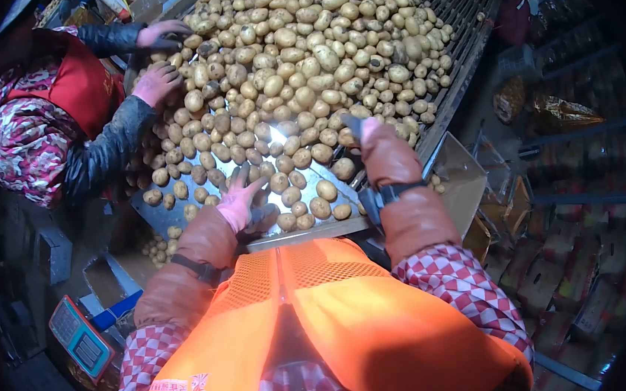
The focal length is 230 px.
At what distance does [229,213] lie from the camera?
0.435 m

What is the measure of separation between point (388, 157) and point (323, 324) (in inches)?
11.65

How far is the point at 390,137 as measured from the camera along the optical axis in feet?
1.282

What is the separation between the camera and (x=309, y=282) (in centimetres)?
25.2

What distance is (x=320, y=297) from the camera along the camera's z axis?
21.8cm

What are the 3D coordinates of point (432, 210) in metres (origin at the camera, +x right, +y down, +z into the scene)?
(0.187, 0.023, 0.322)

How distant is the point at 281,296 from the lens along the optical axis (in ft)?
0.754

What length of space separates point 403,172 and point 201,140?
18.55 inches

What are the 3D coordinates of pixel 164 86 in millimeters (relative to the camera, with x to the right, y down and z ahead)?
(-337, -250, 400)

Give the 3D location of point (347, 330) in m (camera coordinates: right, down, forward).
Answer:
(0.030, 0.115, 0.169)

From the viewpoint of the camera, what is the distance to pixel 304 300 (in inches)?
8.53

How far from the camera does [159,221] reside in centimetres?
54.1

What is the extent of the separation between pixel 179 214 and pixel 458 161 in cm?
87.7

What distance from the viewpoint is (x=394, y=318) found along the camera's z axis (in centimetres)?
17.3

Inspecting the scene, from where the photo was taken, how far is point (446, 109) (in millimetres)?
562

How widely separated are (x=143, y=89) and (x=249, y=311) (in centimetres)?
51.4
